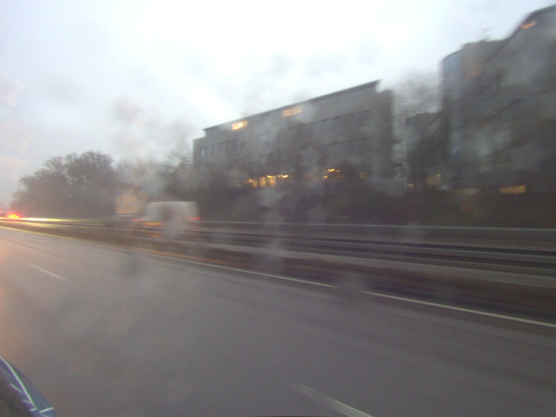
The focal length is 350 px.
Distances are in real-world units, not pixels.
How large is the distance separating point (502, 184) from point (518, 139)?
355 cm

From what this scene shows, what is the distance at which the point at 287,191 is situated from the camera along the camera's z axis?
39.3m

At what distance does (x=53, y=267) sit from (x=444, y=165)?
925 inches

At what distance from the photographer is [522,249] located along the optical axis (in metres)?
6.17

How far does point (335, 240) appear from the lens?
9.08m

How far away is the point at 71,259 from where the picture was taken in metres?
12.2

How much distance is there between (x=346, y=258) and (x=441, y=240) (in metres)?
2.28

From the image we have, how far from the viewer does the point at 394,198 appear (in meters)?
30.0

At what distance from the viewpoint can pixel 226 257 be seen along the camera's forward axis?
37.6 feet

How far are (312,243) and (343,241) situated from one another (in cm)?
88

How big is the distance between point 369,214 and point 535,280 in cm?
2293

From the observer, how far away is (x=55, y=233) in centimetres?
2784

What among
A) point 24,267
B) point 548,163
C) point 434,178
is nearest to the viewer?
point 24,267

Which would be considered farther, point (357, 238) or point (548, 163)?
point (548, 163)

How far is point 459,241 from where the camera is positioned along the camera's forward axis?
21.7 feet

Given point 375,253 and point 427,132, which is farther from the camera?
point 427,132

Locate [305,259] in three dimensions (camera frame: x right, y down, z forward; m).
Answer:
(0.84, 1.47, 10.30)

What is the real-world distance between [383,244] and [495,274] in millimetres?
2493

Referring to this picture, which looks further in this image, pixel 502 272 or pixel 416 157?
pixel 416 157

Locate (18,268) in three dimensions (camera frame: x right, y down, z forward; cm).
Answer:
(-705, 159, 976)

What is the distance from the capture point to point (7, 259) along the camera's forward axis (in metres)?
12.0

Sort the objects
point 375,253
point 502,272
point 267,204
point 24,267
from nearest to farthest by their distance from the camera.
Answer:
point 502,272 < point 375,253 < point 24,267 < point 267,204

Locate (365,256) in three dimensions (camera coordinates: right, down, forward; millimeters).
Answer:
(1976, 1058, 7714)
